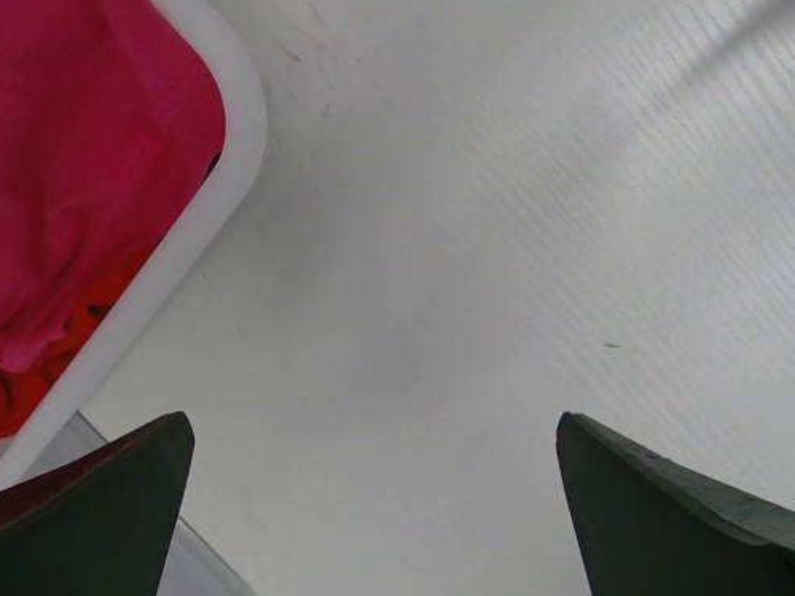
how far from the basket at [238, 139] are the gripper tips right now
A: 11.1 centimetres B: 7.3 centimetres
=> A
Should the end effector go left or right so it's aligned with the pink shirt at [8, 155]?
A: left B: right
=> A
how much further does the gripper need to advance to be level with the pink shirt at [8, 155]
A: 10.8 centimetres B: 7.0 centimetres
=> A
